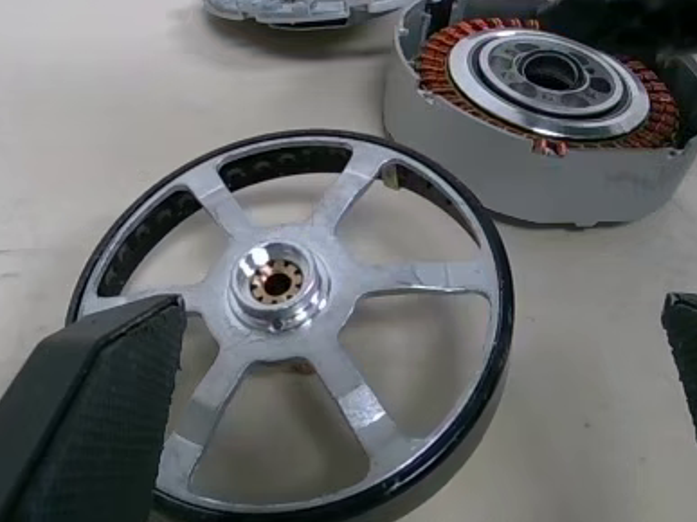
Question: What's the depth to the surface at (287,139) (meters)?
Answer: 0.150 m

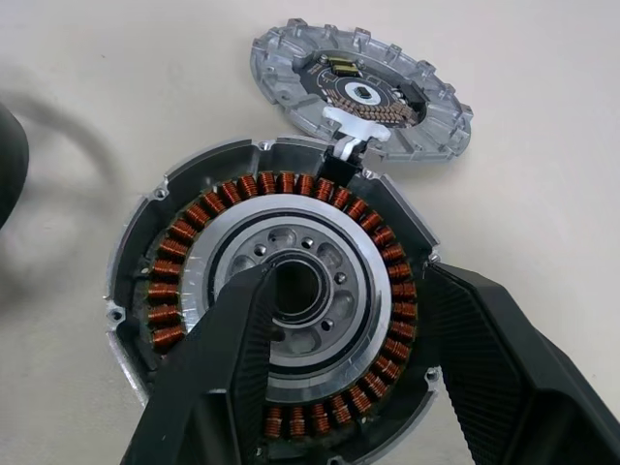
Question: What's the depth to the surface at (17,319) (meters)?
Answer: 0.106 m

